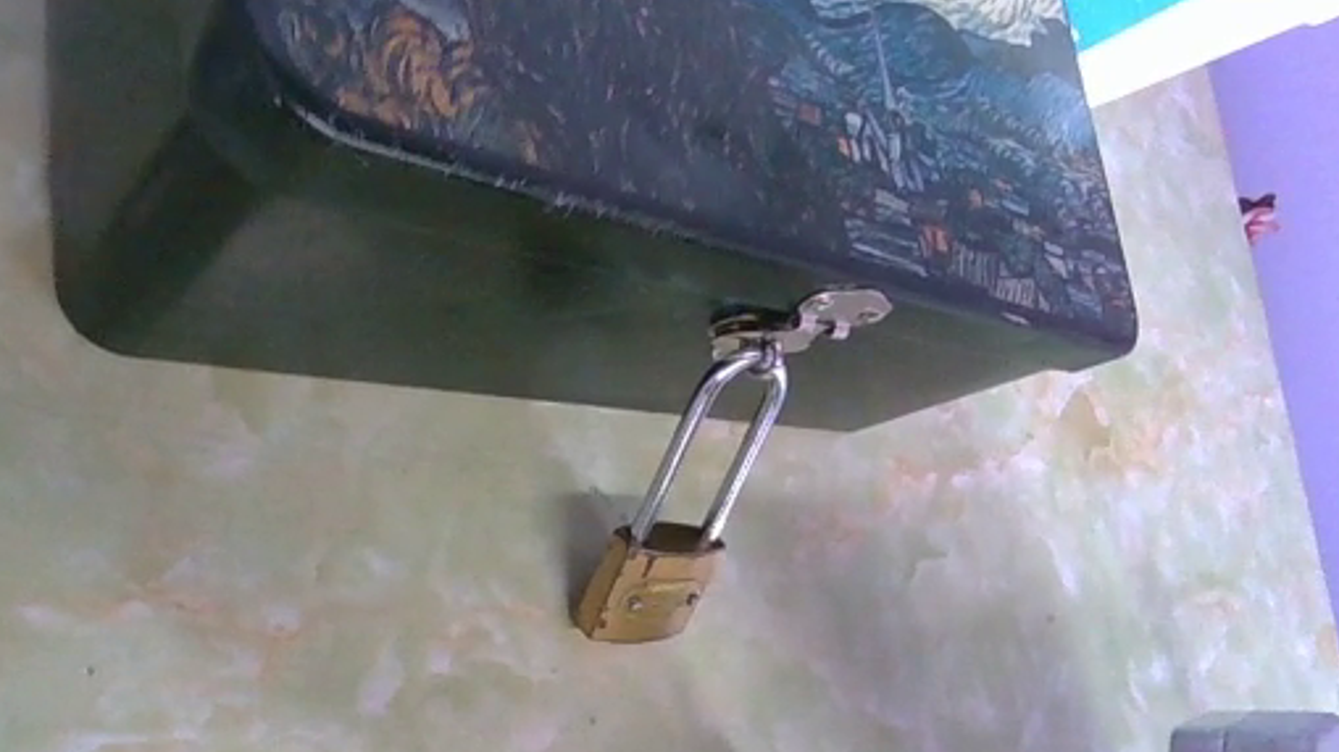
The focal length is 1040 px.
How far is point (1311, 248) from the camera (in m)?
0.672
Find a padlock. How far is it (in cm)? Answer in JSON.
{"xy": [648, 585], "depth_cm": 22.8}
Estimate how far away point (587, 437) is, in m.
0.253
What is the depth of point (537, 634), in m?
0.232
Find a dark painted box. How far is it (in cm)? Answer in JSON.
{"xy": [443, 132], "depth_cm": 13.2}
